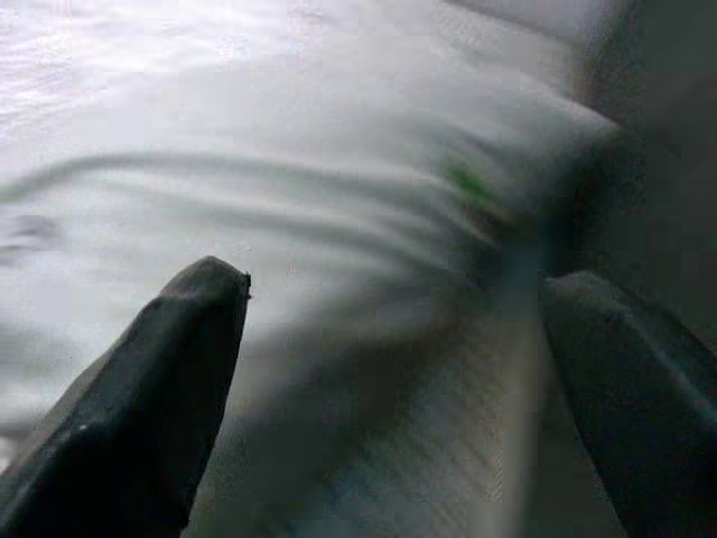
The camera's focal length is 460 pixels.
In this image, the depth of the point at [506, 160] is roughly 36 cm.
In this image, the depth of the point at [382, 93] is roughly 35 cm.
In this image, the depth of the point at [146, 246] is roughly 24 cm.
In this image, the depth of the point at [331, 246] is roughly 25 cm.
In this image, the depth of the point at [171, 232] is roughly 25 cm.
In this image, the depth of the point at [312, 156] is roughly 29 cm.
